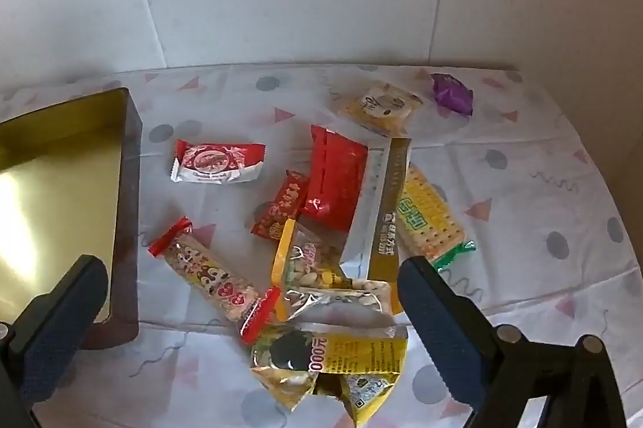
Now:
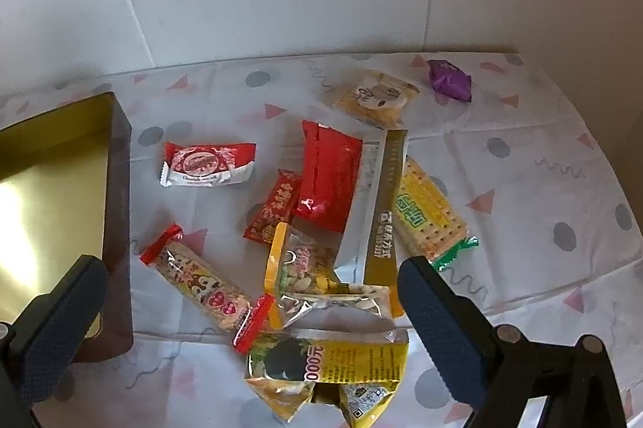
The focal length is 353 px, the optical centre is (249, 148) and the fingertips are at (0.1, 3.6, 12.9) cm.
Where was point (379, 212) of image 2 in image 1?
[383, 213]
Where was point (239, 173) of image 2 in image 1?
[248, 172]
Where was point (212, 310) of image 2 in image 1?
[221, 300]
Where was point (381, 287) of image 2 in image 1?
[384, 283]
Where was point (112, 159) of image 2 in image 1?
[125, 153]
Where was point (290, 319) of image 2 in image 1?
[295, 312]
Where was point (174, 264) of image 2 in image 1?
[183, 256]
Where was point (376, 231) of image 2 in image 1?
[380, 230]
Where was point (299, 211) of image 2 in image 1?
[306, 210]
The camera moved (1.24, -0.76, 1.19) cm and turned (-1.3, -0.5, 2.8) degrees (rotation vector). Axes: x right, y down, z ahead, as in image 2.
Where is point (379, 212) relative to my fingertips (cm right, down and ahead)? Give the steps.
Match in image 1: (383, 213)
Lens distortion: small
Corrected for the turn = (383, 213) rotated by (1.3, 0.5, -2.8) degrees = (389, 198)
Parallax in y = 198 - 212 = -14 px
Pixels from centre = 198 - 148 = 50 px
Depth = (focal length * move down - pixels from centre * move ahead) / parallax = (353 * (-0.76) - 50 * 1.19) / (-14) = (-268.28 - 59.5) / (-14) = -327.78 / (-14) = 23.4 cm
Right of the camera: about 9.2 cm
Down from the camera: about 4.5 cm
Offset = (right, down, depth) - fingertips = (9.2, 4.5, 23.4) - (0.1, 3.6, 12.9) = (9.1, 0.9, 10.5) cm
Between the fingers? no
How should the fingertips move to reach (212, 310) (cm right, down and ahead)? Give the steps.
Match in image 1: (221, 300)
Lens distortion: too large to triangulate
Depth by eye: about 21.9 cm
Right of the camera: about -2.5 cm
Down from the camera: about 11.0 cm
Offset = (right, down, depth) - fingertips = (-2.5, 11.0, 21.9) - (0.1, 3.6, 12.9) = (-2.6, 7.4, 9.0) cm
Between the fingers? no
